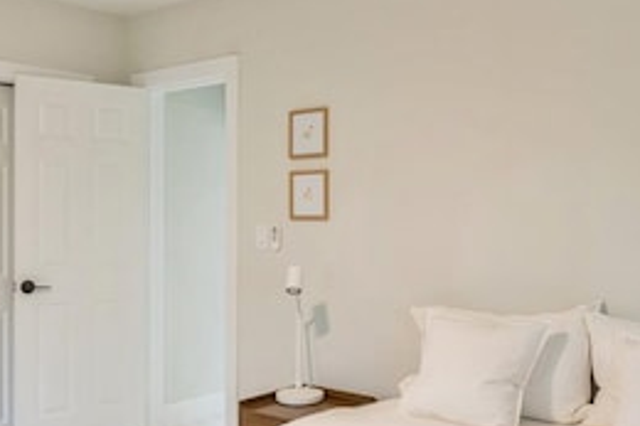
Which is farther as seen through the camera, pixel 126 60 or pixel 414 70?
pixel 126 60

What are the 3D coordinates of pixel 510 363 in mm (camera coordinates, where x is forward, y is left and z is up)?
(2453, -634, -501)

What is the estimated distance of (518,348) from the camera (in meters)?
2.47

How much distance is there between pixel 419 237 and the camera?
10.5 ft

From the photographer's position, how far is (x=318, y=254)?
3.56m

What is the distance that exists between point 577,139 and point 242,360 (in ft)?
6.54

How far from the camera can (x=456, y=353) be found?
99.9 inches

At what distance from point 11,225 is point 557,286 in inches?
111

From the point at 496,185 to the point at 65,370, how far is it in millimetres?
2533

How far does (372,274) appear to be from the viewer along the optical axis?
334cm

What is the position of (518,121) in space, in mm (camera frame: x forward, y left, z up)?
(2928, -756, 333)

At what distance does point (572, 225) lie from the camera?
2748 millimetres

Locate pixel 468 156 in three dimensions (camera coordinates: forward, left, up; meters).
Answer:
(3.05, -0.59, 0.21)

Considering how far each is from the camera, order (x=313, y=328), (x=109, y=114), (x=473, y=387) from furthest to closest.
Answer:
1. (x=109, y=114)
2. (x=313, y=328)
3. (x=473, y=387)

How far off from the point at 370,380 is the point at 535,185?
1121mm

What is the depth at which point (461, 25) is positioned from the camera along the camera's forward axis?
10.2ft

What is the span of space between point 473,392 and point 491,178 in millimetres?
923

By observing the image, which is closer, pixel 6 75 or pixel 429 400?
pixel 429 400

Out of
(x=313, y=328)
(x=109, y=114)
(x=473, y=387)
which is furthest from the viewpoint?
(x=109, y=114)

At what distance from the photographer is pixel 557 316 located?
8.59ft

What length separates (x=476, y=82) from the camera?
3.05 metres

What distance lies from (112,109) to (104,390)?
1.55 metres

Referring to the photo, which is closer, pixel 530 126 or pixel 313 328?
pixel 530 126
